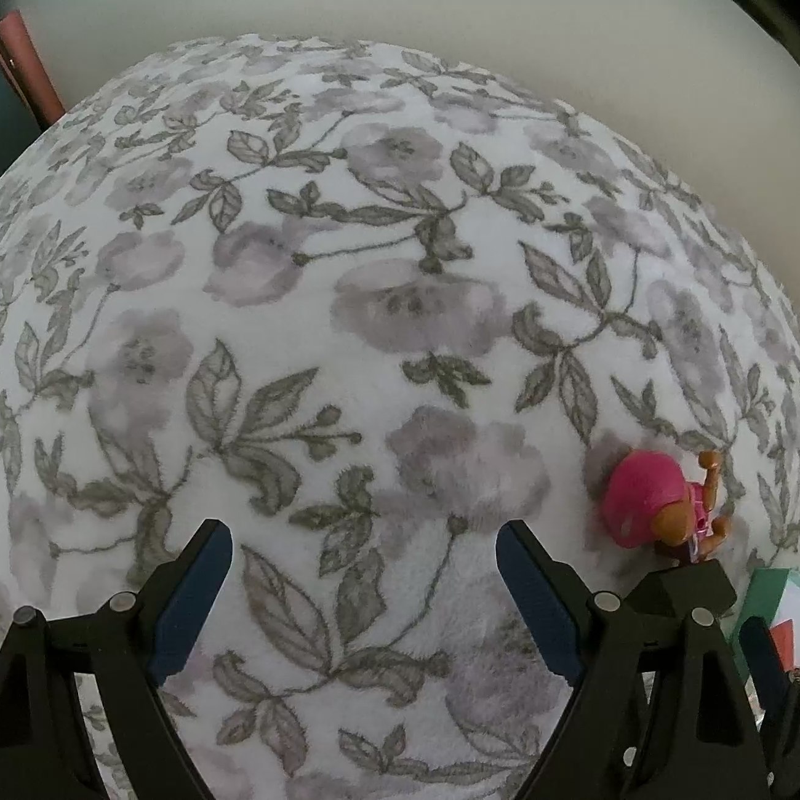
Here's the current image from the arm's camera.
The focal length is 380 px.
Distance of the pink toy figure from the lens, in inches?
The depth is 4.2 in.

